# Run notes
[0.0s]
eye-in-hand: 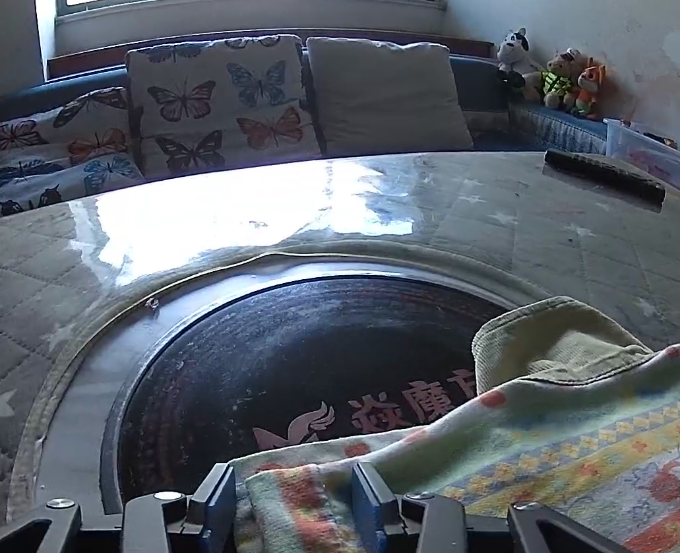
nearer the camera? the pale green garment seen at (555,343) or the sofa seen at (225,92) The pale green garment.
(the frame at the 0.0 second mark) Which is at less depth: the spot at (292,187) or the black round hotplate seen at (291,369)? The black round hotplate seen at (291,369).
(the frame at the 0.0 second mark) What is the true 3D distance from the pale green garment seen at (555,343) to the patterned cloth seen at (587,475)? 9 centimetres.
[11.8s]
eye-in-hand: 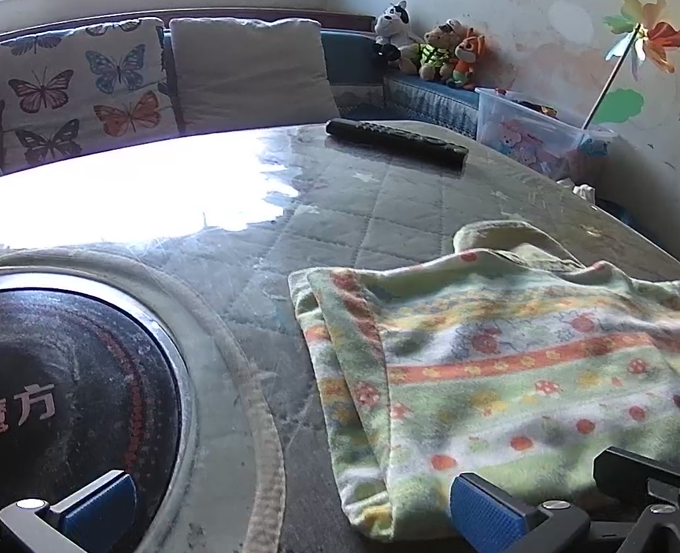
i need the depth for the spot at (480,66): 184 centimetres.
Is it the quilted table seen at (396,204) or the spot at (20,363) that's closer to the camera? The spot at (20,363).
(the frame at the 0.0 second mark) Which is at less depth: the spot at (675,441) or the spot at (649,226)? The spot at (675,441).
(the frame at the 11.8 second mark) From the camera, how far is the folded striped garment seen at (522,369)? 21 centimetres.
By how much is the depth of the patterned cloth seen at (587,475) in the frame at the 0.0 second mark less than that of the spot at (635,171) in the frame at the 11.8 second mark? 124 centimetres.
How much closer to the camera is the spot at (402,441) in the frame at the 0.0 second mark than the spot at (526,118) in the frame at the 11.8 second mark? 126 centimetres.
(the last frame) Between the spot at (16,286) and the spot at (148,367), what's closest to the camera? The spot at (148,367).
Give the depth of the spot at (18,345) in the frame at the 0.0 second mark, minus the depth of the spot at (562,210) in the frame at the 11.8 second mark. -24 centimetres.
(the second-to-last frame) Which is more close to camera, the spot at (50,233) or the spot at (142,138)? The spot at (50,233).
